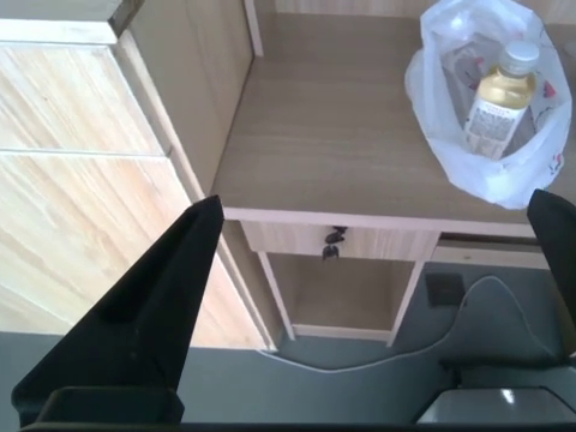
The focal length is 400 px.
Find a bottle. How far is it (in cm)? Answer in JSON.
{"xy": [509, 84], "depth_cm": 43.7}
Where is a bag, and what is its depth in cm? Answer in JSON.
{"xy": [469, 25], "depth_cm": 62.4}
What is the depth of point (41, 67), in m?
0.34
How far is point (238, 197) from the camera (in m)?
0.53
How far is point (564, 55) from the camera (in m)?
0.70
